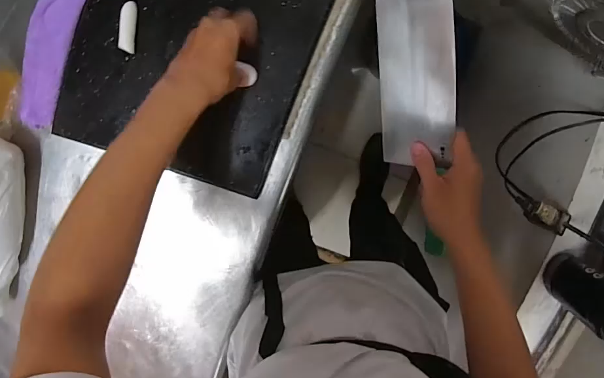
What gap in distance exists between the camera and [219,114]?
1.613 ft

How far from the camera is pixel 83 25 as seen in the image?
457 millimetres

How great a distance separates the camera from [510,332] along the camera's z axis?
36.5 centimetres

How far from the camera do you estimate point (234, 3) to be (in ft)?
1.496

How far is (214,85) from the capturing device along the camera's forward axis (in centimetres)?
37.6

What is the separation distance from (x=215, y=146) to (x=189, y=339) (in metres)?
0.314

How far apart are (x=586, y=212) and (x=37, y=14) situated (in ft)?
3.017

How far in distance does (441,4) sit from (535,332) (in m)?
0.581

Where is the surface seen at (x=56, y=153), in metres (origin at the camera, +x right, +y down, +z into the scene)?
(-0.355, -0.064, 0.508)

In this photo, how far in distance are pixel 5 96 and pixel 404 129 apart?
1.773ft

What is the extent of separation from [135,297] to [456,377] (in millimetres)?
478

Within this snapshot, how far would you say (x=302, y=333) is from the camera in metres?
0.443

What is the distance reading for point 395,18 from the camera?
1.336 feet

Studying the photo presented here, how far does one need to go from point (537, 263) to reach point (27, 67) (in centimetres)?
86.0

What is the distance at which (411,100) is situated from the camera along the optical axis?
0.437m

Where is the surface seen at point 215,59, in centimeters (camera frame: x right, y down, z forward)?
(-8.3, -12.9, 37.5)

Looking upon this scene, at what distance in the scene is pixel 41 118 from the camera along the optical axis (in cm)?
48.4

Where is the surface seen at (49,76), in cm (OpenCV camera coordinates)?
(-34.9, -17.1, 46.9)
